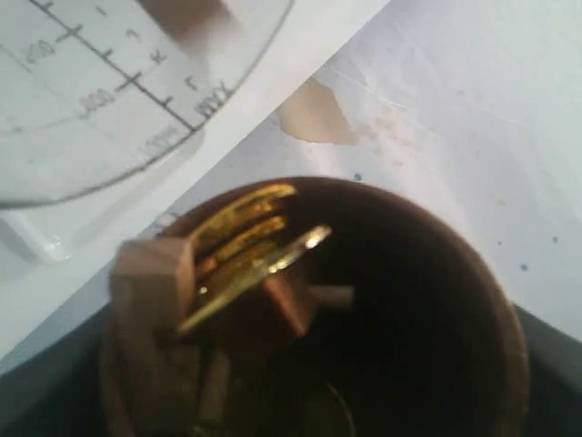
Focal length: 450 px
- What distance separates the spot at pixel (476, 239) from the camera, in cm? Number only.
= 65.1
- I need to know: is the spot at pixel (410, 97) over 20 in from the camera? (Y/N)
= Y.
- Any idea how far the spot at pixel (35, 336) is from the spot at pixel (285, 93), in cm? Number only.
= 41.7
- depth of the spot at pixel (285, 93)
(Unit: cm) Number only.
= 59.9
